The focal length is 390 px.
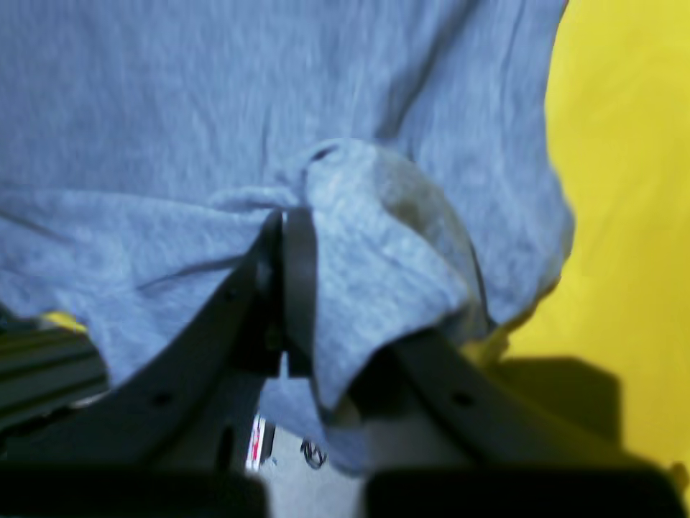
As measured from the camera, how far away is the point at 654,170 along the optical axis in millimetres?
186

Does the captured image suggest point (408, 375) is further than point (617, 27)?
No

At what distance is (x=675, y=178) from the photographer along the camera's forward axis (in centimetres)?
18.6

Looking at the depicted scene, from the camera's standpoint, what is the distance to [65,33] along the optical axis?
230mm

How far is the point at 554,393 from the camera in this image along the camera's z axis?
19.1 cm

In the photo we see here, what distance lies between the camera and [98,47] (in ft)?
0.743

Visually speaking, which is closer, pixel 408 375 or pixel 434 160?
pixel 408 375

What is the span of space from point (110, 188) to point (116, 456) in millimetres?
220

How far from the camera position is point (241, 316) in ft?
0.261

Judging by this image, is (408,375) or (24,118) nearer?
(408,375)

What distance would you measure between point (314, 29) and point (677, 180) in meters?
0.185

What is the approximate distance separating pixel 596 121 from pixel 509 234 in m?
0.065

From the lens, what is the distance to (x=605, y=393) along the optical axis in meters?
0.189

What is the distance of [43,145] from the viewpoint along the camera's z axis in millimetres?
235

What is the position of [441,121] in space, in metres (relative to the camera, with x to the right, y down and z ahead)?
(0.046, -0.067, 0.197)

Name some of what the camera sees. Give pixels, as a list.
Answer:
- t-shirt [378, 244]

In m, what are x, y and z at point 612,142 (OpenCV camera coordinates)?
(0.119, -0.052, 0.188)

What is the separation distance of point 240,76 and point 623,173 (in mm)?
194
